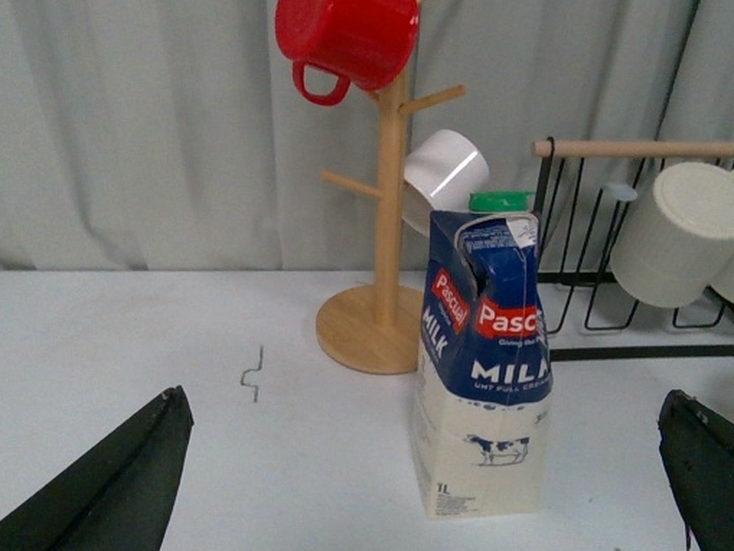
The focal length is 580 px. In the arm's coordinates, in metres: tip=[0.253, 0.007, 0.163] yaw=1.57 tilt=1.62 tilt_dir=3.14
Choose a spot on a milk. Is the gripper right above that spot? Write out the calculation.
Milk: pixel (483, 378)
Where the gripper would land: below the image
Offset right in the image ≈ 0.058 m
Offset up in the image ≈ 0.154 m
Image right, in the arm's axes = (cos(yaw), sin(yaw)) = (cos(1.57), sin(1.57)) = (0.001, 1.000)
Image up, in the arm's axes = (-sin(yaw), cos(yaw)) = (-1.000, 0.001)
Move = offset right * image right + offset up * image up = 0.058 * (0.001, 1.000) + 0.154 * (-1.000, 0.001) = (-0.154, 0.058) m
Goal = tip + move = (0.253, 0.007) + (-0.154, 0.058) = (0.099, 0.065) m
Distance to move = sqrt((-0.154)^2 + 0.058^2) = 0.165 m
Lined up (within 0.02 m)? 0.165 >= 0.02, so no
